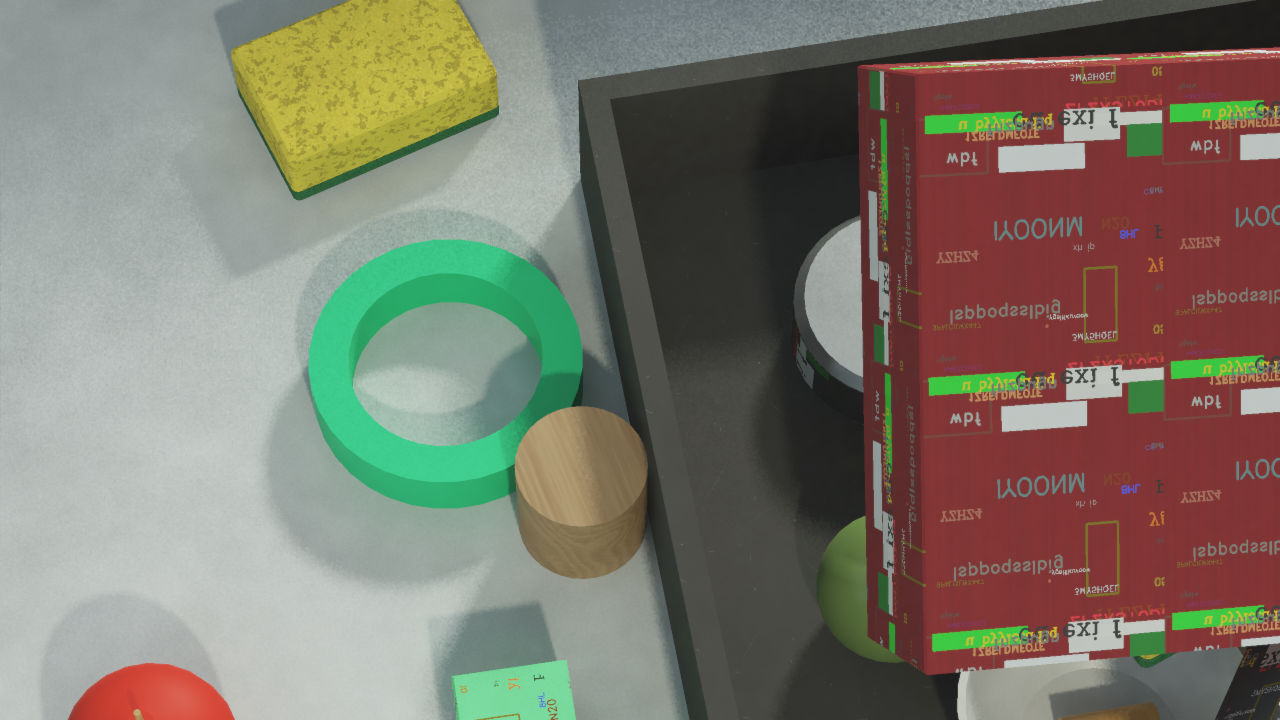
Prompt: At what distance from the camera does the sponge seen at (363, 87) appear? Answer in a sentence.
Response: That's 138 centimeters.

Prompt: What's the depth of the spot at pixel (402, 154) in this frame? Tell me briefly.
Response: Roughly 140 centimeters.

Prompt: The spot at pixel (1065, 673) and the spot at pixel (561, 668): distance? Tell me briefly.
Response: About 19 centimeters apart.

